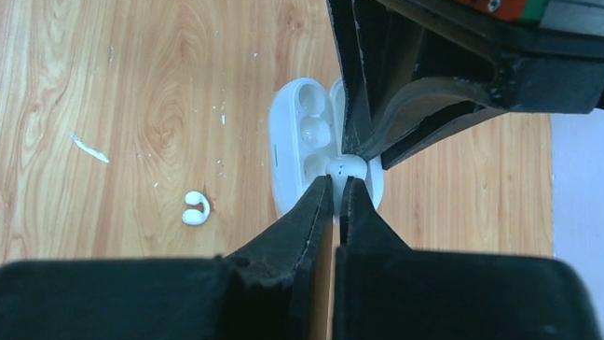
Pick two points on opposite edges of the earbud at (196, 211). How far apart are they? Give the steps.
Actual size ≈ 2.9 cm
Edges: (194, 225), (199, 191)
Apparent size = √((199 - 194)² + (225 - 191)²) = 34 px
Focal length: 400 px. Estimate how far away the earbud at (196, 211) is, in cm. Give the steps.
Depth = focal length × actual size / apparent size = 400 × 2.9 / 34 = 34.1 cm
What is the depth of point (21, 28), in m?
0.293
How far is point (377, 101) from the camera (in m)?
0.136
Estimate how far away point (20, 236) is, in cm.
28.3
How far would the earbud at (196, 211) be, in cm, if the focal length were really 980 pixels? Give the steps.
Depth = focal length × actual size / apparent size = 980 × 2.9 / 34 = 83.6 cm
